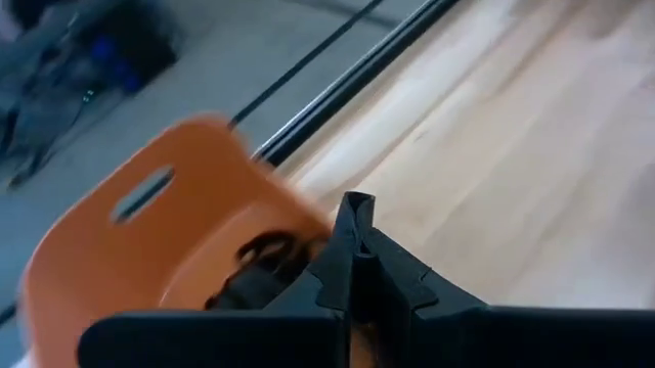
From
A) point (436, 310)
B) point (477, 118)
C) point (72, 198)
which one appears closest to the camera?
point (436, 310)

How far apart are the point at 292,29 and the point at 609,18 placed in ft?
7.38

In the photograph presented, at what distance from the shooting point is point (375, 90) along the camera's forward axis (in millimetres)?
410

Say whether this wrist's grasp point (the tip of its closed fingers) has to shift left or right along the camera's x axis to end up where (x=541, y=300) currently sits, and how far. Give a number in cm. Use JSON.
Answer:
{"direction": "right", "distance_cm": 14.3}

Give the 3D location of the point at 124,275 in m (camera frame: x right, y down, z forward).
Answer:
(-0.182, 0.079, 0.291)

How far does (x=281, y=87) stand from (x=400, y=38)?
1.64 meters

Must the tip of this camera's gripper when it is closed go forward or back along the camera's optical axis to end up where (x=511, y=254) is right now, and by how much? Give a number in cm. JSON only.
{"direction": "forward", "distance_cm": 15.0}

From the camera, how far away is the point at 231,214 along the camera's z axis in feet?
1.14

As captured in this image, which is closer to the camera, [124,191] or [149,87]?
[124,191]

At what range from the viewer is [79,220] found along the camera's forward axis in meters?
0.26

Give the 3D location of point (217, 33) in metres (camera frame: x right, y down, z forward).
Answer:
(-0.894, -1.228, 2.628)

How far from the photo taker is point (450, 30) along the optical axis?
1.417ft

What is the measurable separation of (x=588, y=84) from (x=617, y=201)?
0.14 meters

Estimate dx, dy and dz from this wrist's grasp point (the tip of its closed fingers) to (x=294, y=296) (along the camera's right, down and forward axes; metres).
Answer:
(-0.017, 0.002, -0.047)

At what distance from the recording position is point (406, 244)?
0.949 ft

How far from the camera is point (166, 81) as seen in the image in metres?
2.42

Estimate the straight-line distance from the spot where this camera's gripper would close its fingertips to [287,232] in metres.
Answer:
0.21

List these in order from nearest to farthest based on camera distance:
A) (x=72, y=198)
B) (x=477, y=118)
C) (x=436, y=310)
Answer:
(x=436, y=310)
(x=477, y=118)
(x=72, y=198)

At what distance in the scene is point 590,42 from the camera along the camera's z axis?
35.4cm

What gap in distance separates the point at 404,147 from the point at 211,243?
22.6 cm

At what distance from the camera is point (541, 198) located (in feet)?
0.91

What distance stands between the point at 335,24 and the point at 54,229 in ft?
7.41

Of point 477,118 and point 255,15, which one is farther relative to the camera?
point 255,15

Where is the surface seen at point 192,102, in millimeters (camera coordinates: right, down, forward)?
(-894, -552, 2160)

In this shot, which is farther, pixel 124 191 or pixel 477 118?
pixel 477 118

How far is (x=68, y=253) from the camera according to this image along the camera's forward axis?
25.5cm

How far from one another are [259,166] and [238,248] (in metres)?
0.10
